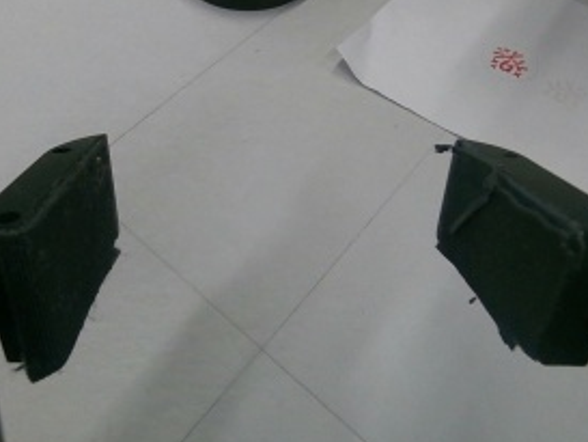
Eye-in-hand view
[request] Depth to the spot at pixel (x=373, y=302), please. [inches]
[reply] I'd estimate 6.0 in.
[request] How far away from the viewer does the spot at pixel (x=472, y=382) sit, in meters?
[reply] Roughly 0.143 m.
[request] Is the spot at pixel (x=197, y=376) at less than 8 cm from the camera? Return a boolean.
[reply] False
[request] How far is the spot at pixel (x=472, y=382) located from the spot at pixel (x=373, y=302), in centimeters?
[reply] They're about 3.6 cm apart.
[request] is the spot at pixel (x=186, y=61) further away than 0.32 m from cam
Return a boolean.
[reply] False
